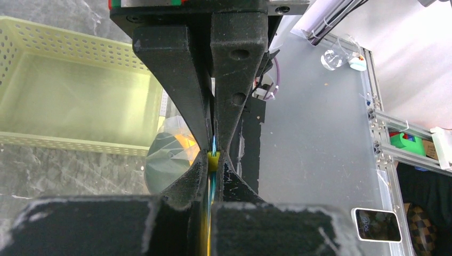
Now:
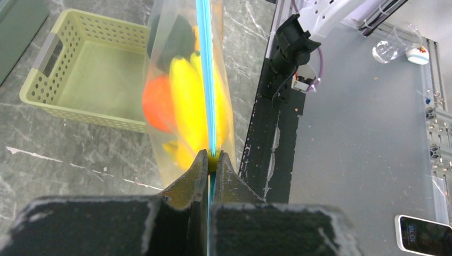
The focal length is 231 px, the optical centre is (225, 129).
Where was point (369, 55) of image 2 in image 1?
[318, 62]
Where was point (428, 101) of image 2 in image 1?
[368, 103]
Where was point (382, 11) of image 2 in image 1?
[326, 23]
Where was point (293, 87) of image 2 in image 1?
[253, 94]
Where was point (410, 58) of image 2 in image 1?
[351, 65]
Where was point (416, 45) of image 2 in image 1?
[356, 54]
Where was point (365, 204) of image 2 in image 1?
[326, 202]
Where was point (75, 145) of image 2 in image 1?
[17, 173]
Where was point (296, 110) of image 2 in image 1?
[258, 117]
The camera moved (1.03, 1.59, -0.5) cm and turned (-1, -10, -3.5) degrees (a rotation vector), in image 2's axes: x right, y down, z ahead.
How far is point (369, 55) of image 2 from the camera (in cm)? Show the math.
In image 1: (318, 62)
Lens distortion: small
With the camera's turn undone = (318, 62) rotated by (1, 10, 3.5) degrees = (374, 59)
Shift in x = 374 - 369 = 5 px, too small to triangulate
Estimated depth ≈ 69.5 cm
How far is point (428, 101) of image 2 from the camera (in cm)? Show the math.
In image 1: (368, 103)
Lens distortion: small
With the camera's turn undone = (368, 103) rotated by (1, 10, 3.5) degrees = (433, 106)
Shift in x = 433 - 428 = 5 px, too small to triangulate
Estimated depth ≈ 68.4 cm
